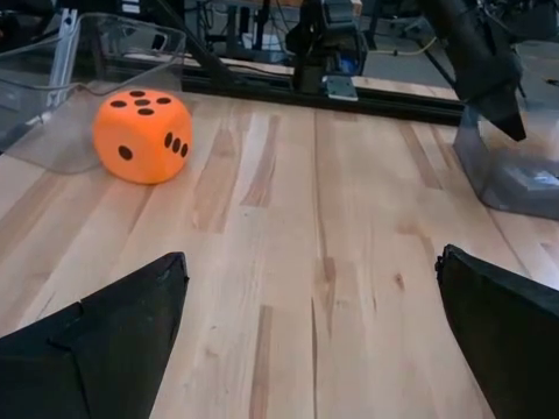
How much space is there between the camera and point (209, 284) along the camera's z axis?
330 mm

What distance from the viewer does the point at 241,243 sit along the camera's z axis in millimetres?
373

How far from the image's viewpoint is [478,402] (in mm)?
274

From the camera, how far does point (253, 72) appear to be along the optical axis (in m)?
0.69

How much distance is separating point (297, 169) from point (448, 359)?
0.28 m

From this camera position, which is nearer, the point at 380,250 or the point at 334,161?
the point at 380,250

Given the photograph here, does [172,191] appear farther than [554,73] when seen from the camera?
No

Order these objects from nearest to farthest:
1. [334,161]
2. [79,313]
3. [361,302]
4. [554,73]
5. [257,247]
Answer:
[79,313] < [361,302] < [257,247] < [334,161] < [554,73]

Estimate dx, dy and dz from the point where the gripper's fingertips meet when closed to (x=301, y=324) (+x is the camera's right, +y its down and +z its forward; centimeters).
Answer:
(0.6, 7.5, 20.1)

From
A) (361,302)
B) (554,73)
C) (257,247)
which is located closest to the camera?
(361,302)

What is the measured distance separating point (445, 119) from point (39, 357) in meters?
0.69

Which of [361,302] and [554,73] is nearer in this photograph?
[361,302]

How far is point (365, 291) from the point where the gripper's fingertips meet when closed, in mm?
250

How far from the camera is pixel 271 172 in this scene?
18.64 inches

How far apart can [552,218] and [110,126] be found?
20.52 inches

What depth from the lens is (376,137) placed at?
0.58 m

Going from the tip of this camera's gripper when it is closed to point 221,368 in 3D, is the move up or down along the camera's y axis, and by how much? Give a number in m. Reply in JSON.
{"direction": "down", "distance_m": 0.097}

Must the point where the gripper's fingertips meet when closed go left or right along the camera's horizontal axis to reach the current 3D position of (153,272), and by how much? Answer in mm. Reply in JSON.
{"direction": "left", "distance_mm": 42}

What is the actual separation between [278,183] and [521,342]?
39.3 centimetres

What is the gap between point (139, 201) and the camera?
0.40 m

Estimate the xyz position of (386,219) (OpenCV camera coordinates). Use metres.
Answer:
(0.120, 0.011, 0.427)

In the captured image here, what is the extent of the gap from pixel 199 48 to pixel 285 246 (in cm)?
37.8

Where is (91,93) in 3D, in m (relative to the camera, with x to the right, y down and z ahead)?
(-0.190, -0.117, 0.384)

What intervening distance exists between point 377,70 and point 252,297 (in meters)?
3.24

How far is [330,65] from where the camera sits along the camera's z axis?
622mm

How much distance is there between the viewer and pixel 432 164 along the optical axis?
53.7cm

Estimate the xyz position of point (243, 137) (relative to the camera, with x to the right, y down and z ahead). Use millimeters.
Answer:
(-50, -101, 534)
